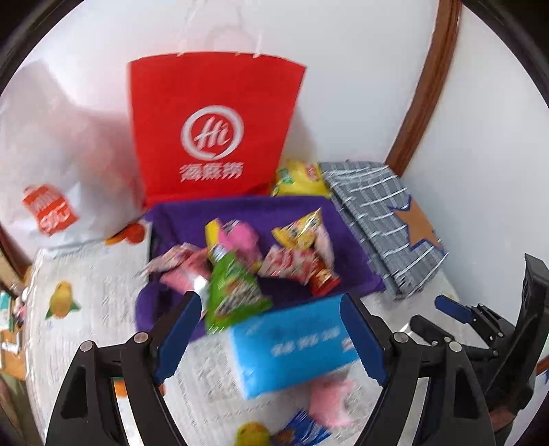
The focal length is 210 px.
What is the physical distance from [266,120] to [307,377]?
323 mm

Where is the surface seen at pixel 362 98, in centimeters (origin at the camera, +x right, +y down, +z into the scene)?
(22.3, -33.8, 39.1)

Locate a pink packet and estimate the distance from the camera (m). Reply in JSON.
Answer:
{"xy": [329, 398], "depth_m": 0.186}

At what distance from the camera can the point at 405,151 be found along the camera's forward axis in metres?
0.528

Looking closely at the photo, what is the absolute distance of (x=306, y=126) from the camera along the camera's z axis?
420mm

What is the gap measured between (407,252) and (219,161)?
1.334ft

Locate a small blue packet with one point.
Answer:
(302, 429)

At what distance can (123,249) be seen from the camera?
283 millimetres

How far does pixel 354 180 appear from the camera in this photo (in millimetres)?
457

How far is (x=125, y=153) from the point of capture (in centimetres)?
29.3

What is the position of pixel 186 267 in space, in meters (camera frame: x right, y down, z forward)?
(-0.099, 0.035, 0.236)

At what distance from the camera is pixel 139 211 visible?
1.068 ft

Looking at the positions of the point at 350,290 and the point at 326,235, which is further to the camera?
the point at 326,235

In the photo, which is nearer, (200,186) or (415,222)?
(200,186)

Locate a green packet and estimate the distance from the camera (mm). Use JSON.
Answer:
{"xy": [233, 292], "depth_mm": 197}

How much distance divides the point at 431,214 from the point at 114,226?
0.797m

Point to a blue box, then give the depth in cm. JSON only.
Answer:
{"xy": [295, 343], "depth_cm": 19.7}

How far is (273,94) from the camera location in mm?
232

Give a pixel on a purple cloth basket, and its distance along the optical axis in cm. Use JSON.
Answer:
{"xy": [240, 209], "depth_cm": 36.8}

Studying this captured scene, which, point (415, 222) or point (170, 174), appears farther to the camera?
point (415, 222)

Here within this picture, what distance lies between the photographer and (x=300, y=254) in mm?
305

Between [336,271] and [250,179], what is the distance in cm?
20.9
